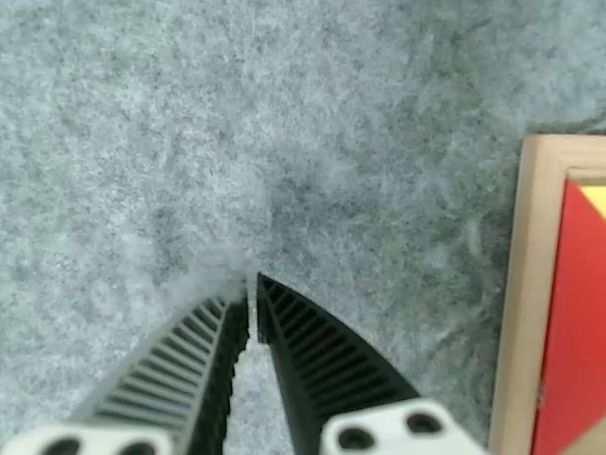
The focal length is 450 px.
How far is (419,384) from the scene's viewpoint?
145 millimetres

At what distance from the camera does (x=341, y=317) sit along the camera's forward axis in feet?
0.46

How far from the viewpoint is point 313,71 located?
0.408 ft

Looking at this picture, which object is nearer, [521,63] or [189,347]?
[189,347]

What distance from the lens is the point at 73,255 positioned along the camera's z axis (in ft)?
0.42

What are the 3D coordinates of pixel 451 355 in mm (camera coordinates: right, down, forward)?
(47, 40, 143)

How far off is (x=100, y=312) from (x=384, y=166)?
0.10 metres

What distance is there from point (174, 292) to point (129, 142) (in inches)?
1.79

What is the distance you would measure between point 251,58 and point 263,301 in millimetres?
66

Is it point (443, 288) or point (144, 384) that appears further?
point (443, 288)

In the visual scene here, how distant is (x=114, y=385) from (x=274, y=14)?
0.10 m

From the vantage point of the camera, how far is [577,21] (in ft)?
0.42

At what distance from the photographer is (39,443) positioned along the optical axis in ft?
0.22

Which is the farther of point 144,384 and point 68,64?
point 68,64

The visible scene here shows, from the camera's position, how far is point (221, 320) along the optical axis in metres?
0.10

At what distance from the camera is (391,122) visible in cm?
12.9

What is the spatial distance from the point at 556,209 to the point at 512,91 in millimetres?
36

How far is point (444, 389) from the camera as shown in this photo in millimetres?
145

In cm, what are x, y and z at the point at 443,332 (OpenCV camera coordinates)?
(4.4, 3.3, 14.2)

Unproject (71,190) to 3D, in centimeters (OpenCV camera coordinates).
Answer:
(-6.6, -1.1, 12.5)

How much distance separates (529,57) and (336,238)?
7.5 centimetres
